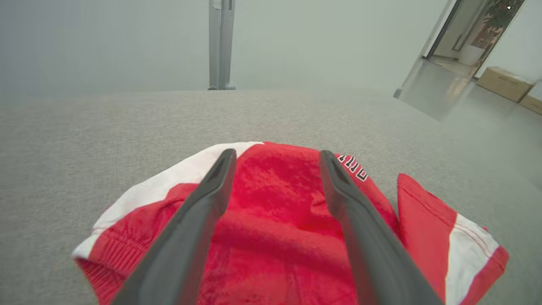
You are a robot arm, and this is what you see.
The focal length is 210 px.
distance the point at (379, 227) to the point at (443, 163) (centimetres) = 35
front-most of the point at (372, 164), the point at (443, 163) = point at (372, 164)
the point at (379, 227) distance from lens (centimetres) = 7
the point at (130, 164) distance to camera (centimetres) = 20
